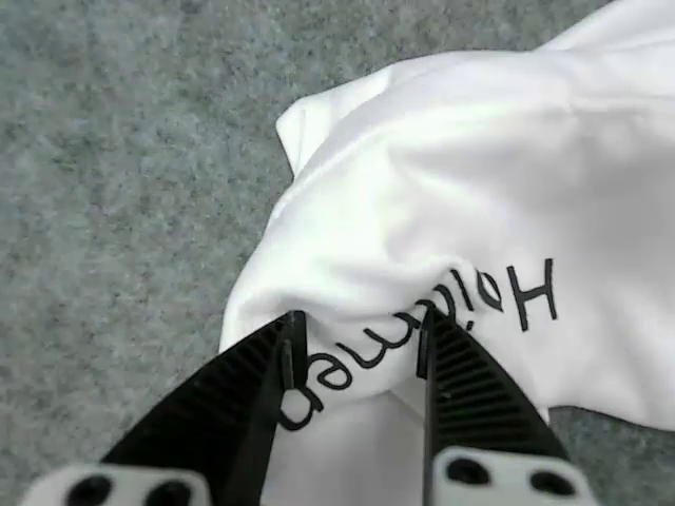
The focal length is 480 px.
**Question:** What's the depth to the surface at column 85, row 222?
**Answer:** About 5.2 in.

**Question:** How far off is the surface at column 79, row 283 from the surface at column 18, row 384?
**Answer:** About 1.4 in.

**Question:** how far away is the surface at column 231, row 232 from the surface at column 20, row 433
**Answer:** About 3.4 in.

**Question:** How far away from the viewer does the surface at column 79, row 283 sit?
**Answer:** About 5.3 in.

